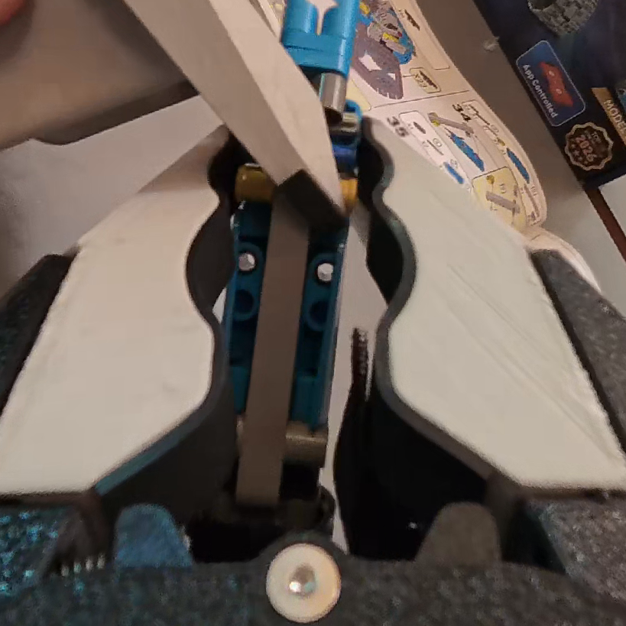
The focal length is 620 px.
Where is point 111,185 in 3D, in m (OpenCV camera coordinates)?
(-0.067, -0.045, 0.200)

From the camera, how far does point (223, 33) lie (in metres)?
0.09

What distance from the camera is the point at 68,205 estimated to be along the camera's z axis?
18.9 cm

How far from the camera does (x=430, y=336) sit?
0.268 feet

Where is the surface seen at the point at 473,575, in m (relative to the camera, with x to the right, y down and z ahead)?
(0.013, 0.021, 0.058)

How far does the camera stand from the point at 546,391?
0.08m

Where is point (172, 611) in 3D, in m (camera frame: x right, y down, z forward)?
(-0.011, 0.023, 0.056)

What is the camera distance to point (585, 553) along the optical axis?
0.06m

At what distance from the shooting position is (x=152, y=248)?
0.308 ft

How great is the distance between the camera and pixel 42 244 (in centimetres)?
18.1

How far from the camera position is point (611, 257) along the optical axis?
0.39 meters

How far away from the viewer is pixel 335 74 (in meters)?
0.12
